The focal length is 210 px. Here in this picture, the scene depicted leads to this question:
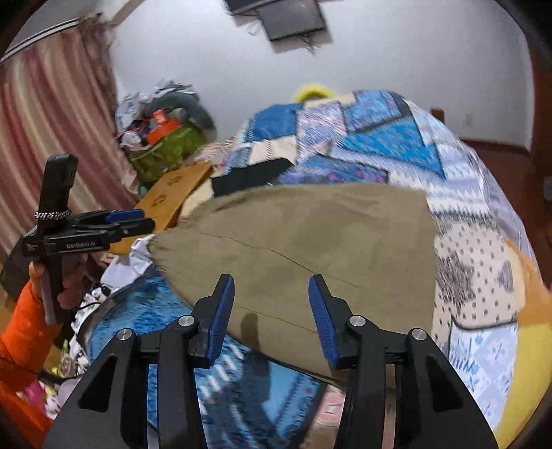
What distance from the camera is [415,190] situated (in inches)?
11.79

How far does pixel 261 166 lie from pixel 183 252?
17.98 inches

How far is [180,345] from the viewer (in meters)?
0.062

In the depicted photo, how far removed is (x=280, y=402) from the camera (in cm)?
9.7

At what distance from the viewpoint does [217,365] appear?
0.408ft

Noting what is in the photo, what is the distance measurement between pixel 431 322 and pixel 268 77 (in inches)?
64.34

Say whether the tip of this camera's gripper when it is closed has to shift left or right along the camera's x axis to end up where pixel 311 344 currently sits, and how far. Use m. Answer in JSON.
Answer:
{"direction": "right", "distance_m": 0.026}

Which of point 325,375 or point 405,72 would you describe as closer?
point 325,375

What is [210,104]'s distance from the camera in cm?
151.3

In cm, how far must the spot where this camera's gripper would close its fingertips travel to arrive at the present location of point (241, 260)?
8.3

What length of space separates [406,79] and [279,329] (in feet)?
5.408

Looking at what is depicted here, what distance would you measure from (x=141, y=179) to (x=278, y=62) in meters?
1.511

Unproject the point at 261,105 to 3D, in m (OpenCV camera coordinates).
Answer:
(-0.069, -0.946, 1.442)

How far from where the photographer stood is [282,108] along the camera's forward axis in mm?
764

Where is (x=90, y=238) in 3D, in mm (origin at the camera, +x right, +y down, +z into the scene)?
(-172, 8, 151)

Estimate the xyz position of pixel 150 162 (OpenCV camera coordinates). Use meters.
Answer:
(-1.004, -0.556, 1.527)

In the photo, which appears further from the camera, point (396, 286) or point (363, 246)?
point (363, 246)

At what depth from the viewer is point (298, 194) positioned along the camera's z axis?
27.5 centimetres

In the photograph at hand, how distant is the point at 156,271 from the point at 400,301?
0.965 feet

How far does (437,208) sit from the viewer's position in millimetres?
298

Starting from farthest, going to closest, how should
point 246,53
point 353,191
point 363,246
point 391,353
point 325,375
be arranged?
point 246,53 > point 353,191 > point 363,246 > point 325,375 > point 391,353

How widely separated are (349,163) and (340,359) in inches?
14.67

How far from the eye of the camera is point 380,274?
0.176m

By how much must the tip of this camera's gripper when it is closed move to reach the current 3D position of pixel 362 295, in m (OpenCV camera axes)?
(0.076, 0.019, 0.032)

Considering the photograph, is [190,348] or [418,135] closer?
[190,348]

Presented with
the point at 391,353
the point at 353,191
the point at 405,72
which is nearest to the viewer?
the point at 391,353

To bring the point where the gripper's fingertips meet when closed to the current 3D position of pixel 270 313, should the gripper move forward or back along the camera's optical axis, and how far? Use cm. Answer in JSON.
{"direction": "forward", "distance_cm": 2.6}
